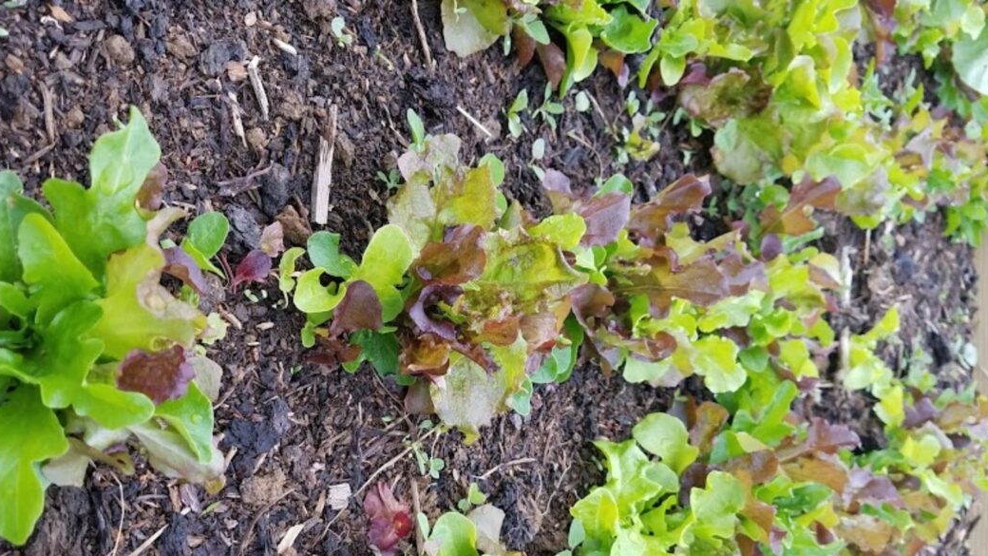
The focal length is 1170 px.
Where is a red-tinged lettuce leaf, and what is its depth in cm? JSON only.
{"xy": [676, 283], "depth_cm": 58.9}
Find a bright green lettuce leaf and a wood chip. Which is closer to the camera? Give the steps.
Bright green lettuce leaf: at (15, 461), depth ≈ 40.4 cm
Wood chip: at (324, 169), depth ≈ 51.3 cm
Depths: 40.4 < 51.3
Answer: bright green lettuce leaf
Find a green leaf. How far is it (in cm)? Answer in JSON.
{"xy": [106, 197], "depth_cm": 41.6}
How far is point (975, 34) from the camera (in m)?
0.79
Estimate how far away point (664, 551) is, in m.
0.58
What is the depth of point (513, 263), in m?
0.51
